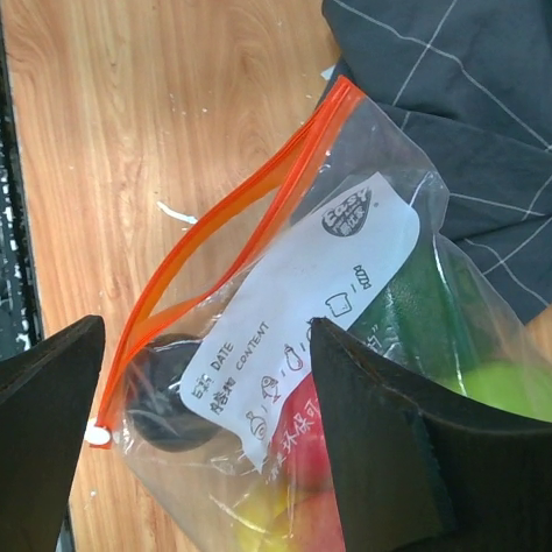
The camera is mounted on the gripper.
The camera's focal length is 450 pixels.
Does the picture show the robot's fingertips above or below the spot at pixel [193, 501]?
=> The robot's fingertips appear above the spot at pixel [193, 501] in the picture.
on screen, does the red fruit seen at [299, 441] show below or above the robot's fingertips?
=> In the picture, the red fruit seen at [299, 441] is below the robot's fingertips.
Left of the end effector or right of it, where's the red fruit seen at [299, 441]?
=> Right, as far as I can tell.
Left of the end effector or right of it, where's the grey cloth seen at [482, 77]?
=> Right, as far as I can tell.
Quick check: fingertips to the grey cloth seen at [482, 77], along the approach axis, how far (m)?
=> Roughly 0.160 m.
